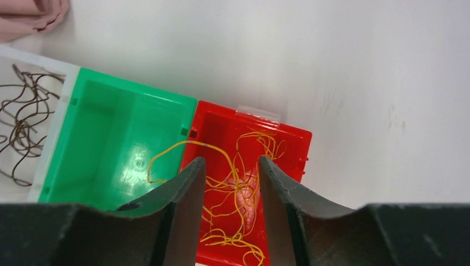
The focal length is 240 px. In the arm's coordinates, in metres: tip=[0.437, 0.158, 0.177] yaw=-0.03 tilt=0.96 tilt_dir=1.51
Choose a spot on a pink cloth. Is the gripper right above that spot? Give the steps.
Pink cloth: at (30, 16)
Spot straight below the gripper: (228, 155)
Gap right in the picture ≈ -0.241 m
Gap up in the picture ≈ 0.169 m
Picture right, in the arm's axes = (cos(yaw), sin(yaw)) = (cos(-0.03), sin(-0.03)) = (1.000, -0.030)
Picture up, in the arm's axes = (-sin(yaw), cos(yaw)) = (0.030, 1.000)
Move = gap right × picture right + gap up × picture up = -0.241 × (1.000, -0.030) + 0.169 × (0.030, 1.000) = (-0.236, 0.176) m
New position = tip + move = (0.437, 0.158) + (-0.236, 0.176) = (0.201, 0.334) m
Length of the move = √((-0.236)² + 0.176²) = 0.294 m
Lined up (within 0.02 m)? 0.294 ≥ 0.02, so no
